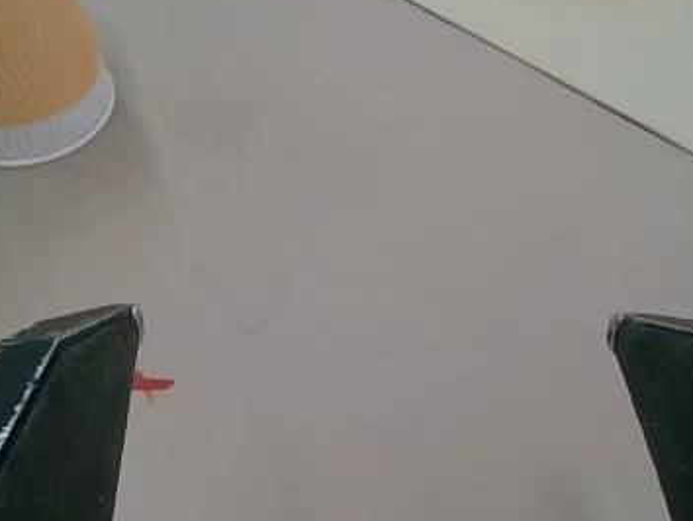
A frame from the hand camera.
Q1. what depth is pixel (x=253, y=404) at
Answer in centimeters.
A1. Roughly 25.2cm.

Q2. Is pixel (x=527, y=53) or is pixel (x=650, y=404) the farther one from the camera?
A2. Pixel (x=527, y=53).

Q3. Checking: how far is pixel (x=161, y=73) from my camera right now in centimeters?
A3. Roughly 35.4cm.

